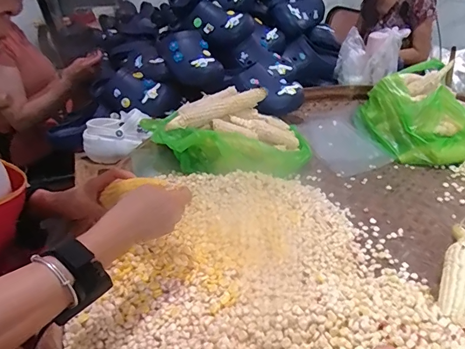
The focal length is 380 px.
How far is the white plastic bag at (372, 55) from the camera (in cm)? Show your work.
Edge pixels: (338, 82), (410, 30)
Real size ≈ 27.8 cm
Size in pixels = sqrt((410 - 338)^2 + (82 - 30)^2) = 89 px
Distance = focal length * real size / size in pixels = 380 * 27.8 / 89 = 118.7 cm
